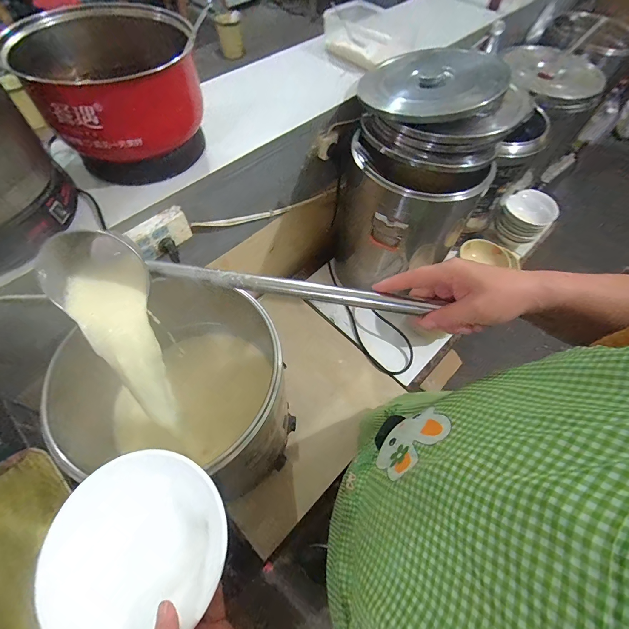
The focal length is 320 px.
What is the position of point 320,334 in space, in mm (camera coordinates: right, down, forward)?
(20, 66, 1057)

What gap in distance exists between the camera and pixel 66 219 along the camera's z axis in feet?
1.902

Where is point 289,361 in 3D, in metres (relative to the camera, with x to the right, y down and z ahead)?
(-0.082, 0.154, 1.050)

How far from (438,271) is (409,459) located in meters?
0.184

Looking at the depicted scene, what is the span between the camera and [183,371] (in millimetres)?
732

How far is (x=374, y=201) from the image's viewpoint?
0.846 metres

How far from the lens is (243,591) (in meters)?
1.061

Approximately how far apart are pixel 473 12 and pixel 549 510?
194.4 cm

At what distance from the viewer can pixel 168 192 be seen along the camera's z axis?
695 millimetres

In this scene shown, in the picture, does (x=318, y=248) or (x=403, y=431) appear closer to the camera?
(x=403, y=431)

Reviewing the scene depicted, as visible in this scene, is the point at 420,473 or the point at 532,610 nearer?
the point at 532,610

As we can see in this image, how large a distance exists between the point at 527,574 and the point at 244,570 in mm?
1234

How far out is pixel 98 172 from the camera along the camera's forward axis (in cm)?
68.4

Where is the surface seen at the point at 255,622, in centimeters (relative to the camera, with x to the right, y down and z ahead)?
(-18.7, 97.5, 102.7)

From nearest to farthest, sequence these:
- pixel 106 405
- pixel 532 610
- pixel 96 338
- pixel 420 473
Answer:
pixel 532 610 < pixel 420 473 < pixel 96 338 < pixel 106 405

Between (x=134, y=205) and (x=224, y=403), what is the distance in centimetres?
46.8

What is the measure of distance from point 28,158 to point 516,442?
0.744 m

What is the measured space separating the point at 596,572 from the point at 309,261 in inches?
47.10

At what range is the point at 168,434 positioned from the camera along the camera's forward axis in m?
0.674

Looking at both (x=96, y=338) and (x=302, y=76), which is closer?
(x=96, y=338)

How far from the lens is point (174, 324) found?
73.3cm

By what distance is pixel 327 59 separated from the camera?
38.25 inches

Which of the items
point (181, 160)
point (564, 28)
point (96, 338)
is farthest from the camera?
point (564, 28)
